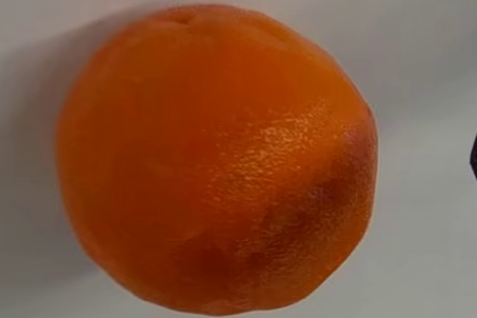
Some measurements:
Measured across, the orange comes to 7.2 cm.
From the look of it, the orange is 13.3 cm from the camera.
